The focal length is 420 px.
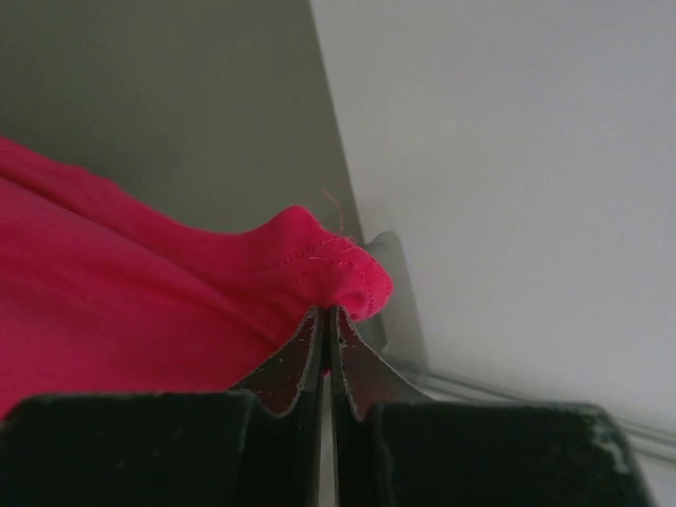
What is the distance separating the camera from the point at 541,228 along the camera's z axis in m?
0.502

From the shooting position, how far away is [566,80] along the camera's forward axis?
413 mm

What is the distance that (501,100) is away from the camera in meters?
0.458

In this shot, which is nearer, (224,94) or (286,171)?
(224,94)

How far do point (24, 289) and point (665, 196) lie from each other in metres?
0.534

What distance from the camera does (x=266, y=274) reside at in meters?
0.167

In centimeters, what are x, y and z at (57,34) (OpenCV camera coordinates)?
(-21.4, -17.0, 31.2)

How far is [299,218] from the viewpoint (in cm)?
16.5

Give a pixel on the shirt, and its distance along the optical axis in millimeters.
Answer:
[160, 306], 192 millimeters

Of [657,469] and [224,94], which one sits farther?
[657,469]

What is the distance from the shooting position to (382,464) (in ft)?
0.104

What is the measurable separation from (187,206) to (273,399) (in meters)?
0.379

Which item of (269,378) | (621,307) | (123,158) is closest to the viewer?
(269,378)

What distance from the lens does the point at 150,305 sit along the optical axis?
7.58 inches

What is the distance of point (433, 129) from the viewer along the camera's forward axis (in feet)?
1.700

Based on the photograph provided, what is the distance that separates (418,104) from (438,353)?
410 millimetres

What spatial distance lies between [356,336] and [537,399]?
634 millimetres

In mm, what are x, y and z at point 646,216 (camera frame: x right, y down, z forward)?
(326, -43, 431)
